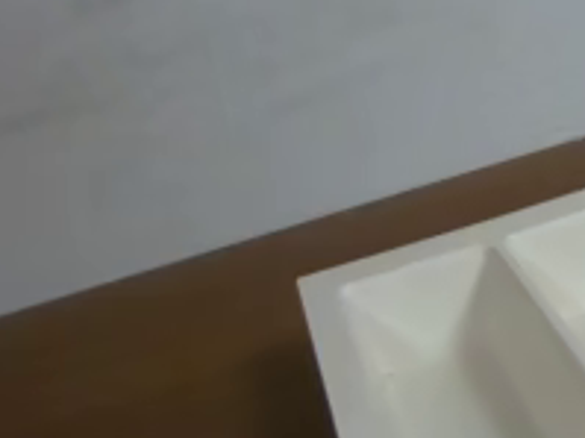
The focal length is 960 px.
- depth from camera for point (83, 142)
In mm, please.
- 594 mm, roughly.
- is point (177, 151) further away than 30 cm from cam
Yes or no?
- yes
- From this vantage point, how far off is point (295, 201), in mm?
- Looks like 622 mm.
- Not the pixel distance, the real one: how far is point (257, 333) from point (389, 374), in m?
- approx 0.106 m
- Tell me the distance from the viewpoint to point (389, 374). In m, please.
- That's 0.431 m.
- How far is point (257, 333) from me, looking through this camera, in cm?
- Around 51.6 cm.
